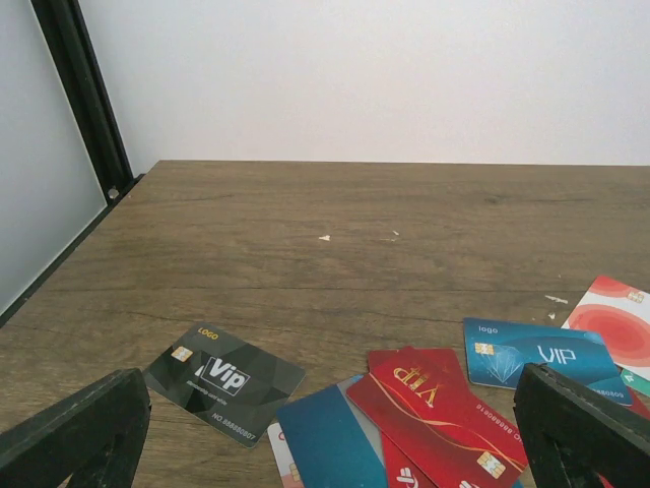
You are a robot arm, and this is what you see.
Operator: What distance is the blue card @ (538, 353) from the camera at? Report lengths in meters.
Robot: 0.242
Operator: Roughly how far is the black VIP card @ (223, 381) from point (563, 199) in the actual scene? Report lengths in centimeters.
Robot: 36.8
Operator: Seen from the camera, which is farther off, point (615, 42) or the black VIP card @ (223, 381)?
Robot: point (615, 42)
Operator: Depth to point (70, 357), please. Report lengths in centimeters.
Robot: 24.5
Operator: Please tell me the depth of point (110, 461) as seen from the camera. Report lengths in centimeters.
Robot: 8.2
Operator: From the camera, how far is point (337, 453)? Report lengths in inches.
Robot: 7.7
